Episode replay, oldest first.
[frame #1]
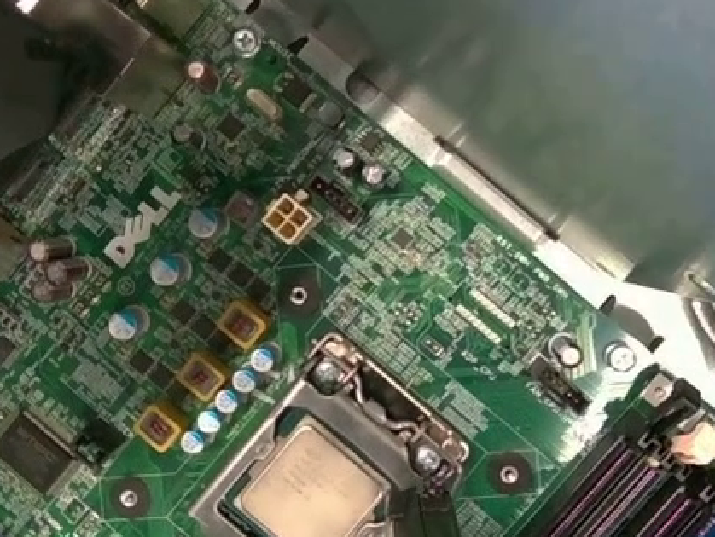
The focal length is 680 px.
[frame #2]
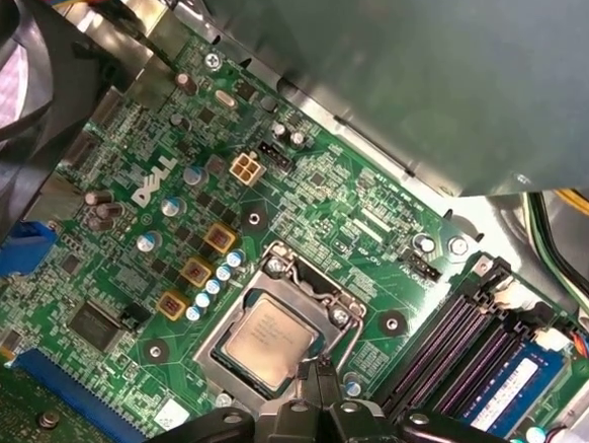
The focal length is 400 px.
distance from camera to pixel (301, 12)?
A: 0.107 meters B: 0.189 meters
A
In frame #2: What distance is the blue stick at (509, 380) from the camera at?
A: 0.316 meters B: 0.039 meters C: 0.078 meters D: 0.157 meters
D
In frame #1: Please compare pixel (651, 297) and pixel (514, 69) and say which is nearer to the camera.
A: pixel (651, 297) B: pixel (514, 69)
B
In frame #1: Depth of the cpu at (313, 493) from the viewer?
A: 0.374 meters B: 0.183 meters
B
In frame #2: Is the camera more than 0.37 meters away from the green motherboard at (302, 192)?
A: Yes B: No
B
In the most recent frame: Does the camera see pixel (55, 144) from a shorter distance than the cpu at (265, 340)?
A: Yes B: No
A
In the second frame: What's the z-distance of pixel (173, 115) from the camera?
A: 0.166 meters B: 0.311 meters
A
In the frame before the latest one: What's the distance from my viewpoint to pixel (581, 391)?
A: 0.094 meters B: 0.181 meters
B
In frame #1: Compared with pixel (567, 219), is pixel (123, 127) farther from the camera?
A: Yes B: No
A
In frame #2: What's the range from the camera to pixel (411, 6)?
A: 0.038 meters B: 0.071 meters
B
